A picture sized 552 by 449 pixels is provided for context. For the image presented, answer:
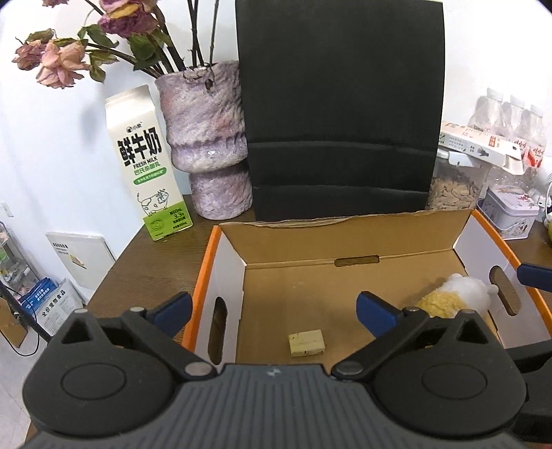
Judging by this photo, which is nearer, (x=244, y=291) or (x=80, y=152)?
(x=244, y=291)

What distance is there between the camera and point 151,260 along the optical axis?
0.353 meters

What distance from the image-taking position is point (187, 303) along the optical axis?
13.0 cm

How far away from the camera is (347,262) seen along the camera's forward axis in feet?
1.020

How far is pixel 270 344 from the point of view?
0.777ft

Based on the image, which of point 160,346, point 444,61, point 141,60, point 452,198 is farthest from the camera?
point 452,198

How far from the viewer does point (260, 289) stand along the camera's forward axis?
0.957 feet

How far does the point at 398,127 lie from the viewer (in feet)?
0.901

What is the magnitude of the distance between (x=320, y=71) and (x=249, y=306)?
28.2 centimetres

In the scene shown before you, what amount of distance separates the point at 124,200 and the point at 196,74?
442 millimetres

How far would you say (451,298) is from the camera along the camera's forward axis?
0.183 m

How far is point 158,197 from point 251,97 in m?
0.196

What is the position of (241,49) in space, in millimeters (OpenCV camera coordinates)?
(-40, -217, 253)

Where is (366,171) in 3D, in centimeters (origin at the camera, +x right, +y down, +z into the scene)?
(12.1, -7.8, 32.0)

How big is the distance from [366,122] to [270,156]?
134mm

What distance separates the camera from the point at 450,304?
17.7 cm

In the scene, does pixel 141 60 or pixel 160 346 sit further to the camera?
pixel 141 60
